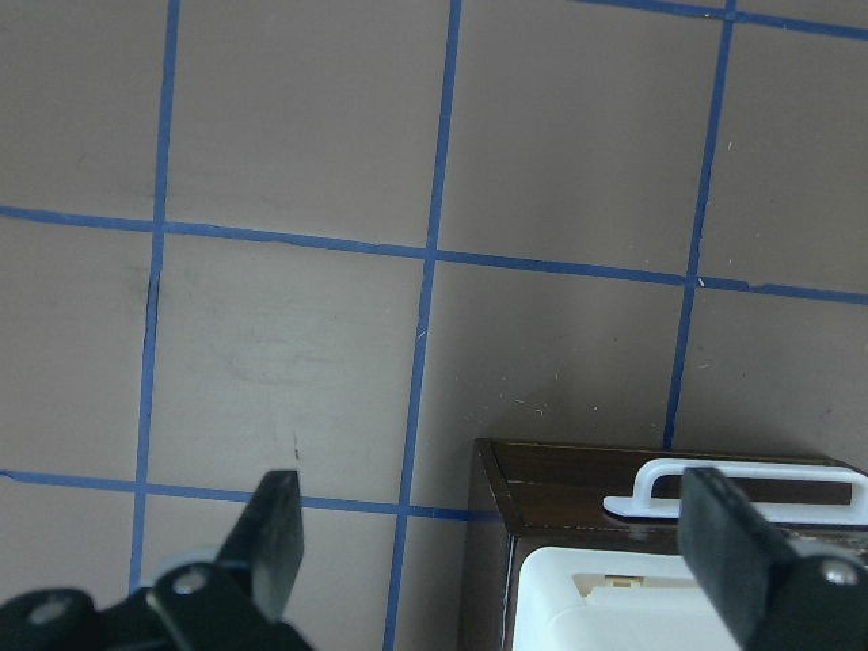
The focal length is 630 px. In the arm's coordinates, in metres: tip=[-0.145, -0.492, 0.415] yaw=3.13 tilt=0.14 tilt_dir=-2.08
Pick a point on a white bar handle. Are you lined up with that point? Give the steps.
White bar handle: pixel (640, 505)
Spot straight below the gripper: (437, 329)
Error right in the image ~ 0.126 m
Error up in the image ~ -0.104 m
Image right, in the arm's axes = (cos(yaw), sin(yaw)) = (cos(3.13), sin(3.13)) = (-1.000, 0.012)
Image up, in the arm's axes = (-sin(yaw), cos(yaw)) = (-0.012, -1.000)
Move = error right * image right + error up * image up = 0.126 * (-1.000, 0.012) + (-0.104) * (-0.012, -1.000) = (-0.125, 0.106) m
New position = tip + move = (-0.145, -0.492) + (-0.125, 0.106) = (-0.270, -0.386) m
Distance to move = sqrt((-0.125)**2 + 0.106**2) = 0.164 m
Lined up (within 0.02 m)? 0.164 >= 0.02, so no
